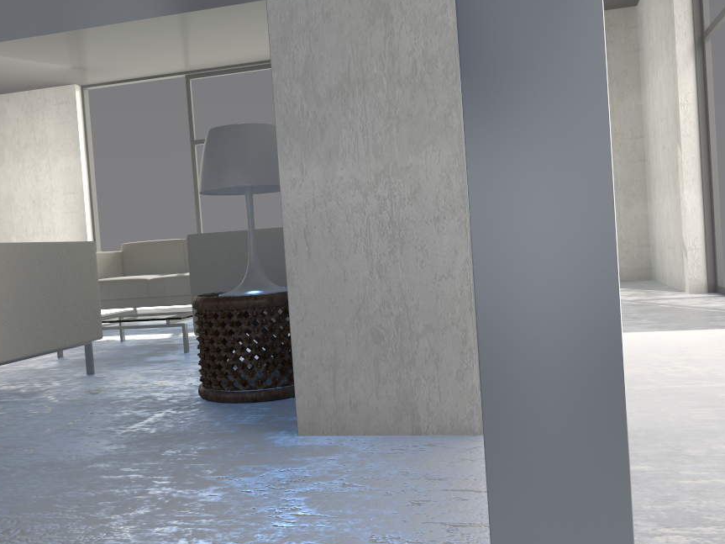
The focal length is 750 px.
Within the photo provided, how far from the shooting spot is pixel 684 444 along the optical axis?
65.3 inches

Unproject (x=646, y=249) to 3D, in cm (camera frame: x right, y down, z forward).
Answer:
(262, -21, 692)

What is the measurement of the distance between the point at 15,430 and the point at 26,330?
0.65 metres

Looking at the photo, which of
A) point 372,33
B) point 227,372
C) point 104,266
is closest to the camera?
point 372,33

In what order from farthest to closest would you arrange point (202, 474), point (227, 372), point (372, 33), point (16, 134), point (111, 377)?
point (16, 134)
point (111, 377)
point (227, 372)
point (372, 33)
point (202, 474)

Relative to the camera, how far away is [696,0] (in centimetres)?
510

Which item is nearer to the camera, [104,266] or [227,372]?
[227,372]

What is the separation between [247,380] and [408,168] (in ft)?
3.22

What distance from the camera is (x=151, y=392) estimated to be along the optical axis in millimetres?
2768

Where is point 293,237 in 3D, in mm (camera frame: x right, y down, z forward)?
(-179, -90, 1936)

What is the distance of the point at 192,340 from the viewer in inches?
175

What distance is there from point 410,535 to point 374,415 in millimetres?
671

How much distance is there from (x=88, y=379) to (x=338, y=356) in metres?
1.69

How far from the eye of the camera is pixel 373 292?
1.90 meters

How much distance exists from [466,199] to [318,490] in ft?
2.55

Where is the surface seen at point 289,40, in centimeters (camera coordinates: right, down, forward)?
(-19, -59, 191)

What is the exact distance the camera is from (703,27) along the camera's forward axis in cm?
507

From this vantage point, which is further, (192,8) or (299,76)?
(299,76)

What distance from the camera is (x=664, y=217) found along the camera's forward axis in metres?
6.07

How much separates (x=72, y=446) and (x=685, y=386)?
1776mm

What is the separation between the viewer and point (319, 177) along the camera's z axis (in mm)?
1913

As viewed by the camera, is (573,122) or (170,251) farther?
(170,251)

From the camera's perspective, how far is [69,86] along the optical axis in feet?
26.9
